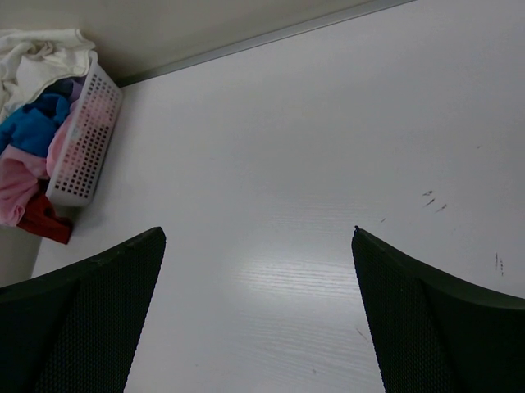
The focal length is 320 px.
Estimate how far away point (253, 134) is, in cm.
52.3
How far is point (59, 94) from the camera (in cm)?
61.5
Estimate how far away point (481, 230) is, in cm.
33.5
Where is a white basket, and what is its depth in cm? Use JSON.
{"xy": [71, 186], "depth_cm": 62.2}
